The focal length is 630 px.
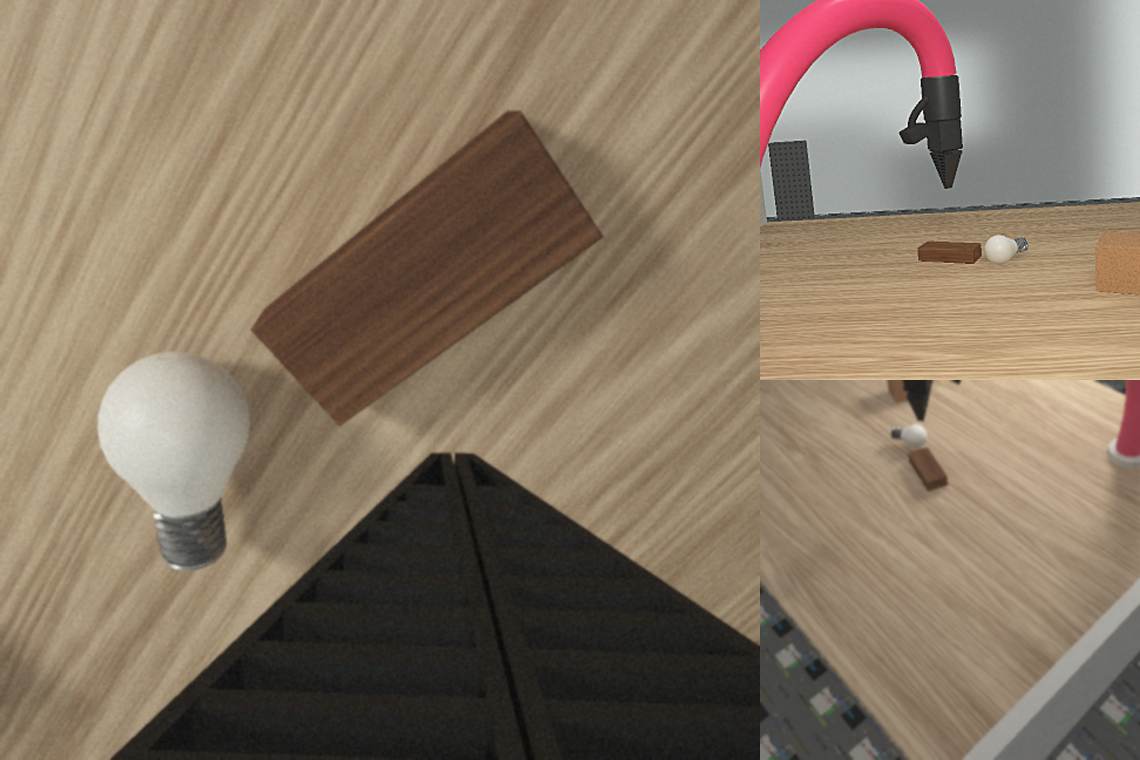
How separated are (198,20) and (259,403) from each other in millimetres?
135

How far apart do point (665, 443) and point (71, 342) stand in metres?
0.240

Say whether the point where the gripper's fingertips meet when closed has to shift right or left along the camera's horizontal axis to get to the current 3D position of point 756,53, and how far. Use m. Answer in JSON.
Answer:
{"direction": "right", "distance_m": 0.108}

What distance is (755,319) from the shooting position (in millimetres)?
235

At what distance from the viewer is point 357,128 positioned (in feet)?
0.695

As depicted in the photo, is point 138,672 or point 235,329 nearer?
point 235,329

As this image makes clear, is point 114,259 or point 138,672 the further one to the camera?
point 138,672

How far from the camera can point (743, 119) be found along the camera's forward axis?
0.683 feet

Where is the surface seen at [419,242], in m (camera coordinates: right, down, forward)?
(0.013, -0.044, 0.200)

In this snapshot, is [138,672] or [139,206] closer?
[139,206]

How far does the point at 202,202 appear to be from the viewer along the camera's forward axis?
0.730 feet

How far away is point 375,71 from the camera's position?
0.205 m

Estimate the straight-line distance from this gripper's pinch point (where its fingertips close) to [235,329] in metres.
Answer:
0.152

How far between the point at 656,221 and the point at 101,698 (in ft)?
1.114

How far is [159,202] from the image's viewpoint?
0.223 m

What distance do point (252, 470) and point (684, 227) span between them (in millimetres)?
191

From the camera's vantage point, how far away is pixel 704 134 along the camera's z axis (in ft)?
0.690

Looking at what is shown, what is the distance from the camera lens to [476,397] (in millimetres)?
250

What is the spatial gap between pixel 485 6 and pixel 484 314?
9.6cm

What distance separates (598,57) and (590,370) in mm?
109

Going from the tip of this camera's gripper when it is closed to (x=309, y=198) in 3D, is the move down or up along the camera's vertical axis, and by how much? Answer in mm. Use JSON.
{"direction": "up", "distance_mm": 82}

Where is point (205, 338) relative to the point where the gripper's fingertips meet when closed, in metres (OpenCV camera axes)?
(-0.080, -0.034, 0.133)

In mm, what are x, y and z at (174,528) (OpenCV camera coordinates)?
(-76, 55, 234)

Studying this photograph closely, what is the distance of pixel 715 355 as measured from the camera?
24.1 centimetres

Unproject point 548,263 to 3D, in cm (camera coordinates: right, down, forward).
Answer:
(5.4, -3.7, 20.2)
